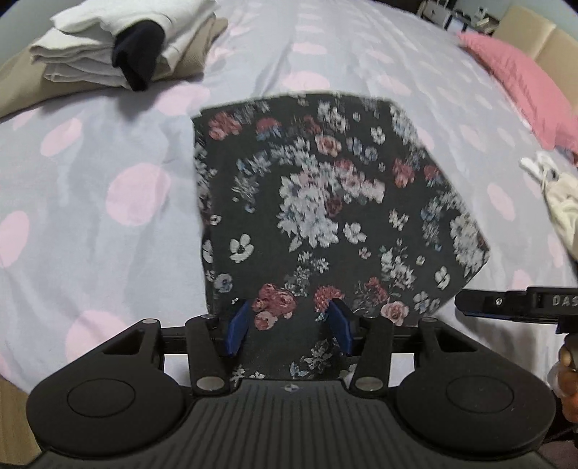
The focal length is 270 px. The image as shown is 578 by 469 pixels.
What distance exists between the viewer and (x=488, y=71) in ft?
2.305

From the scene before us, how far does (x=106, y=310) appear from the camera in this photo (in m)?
0.179

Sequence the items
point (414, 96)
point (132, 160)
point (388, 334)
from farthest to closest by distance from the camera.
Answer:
point (414, 96) → point (132, 160) → point (388, 334)

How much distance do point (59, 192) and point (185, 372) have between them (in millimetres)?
236

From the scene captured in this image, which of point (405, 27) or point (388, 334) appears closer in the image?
point (388, 334)

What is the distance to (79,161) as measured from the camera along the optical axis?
0.752 ft

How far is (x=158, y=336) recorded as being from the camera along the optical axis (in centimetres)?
8.6

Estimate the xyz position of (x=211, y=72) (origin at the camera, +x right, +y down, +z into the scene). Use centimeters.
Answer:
(-11.1, -24.0, 31.7)

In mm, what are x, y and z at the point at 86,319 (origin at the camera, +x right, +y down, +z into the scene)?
(-169, 64, 172)

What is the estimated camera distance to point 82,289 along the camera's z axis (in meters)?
0.181

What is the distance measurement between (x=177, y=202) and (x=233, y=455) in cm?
22.2

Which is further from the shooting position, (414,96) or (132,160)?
(414,96)

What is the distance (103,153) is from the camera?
0.237 meters

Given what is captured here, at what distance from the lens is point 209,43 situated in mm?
318

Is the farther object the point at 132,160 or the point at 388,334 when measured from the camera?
the point at 132,160

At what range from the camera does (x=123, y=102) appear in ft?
0.885

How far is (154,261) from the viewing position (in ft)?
0.663

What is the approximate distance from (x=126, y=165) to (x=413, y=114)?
0.395 m

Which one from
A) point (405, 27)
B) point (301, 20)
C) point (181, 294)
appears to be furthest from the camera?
point (405, 27)

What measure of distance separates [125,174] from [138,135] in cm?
5.5

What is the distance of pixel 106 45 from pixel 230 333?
30.7 cm

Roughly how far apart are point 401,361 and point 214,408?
0.572 ft

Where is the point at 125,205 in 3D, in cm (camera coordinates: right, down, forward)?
(-15.2, -3.4, 21.7)
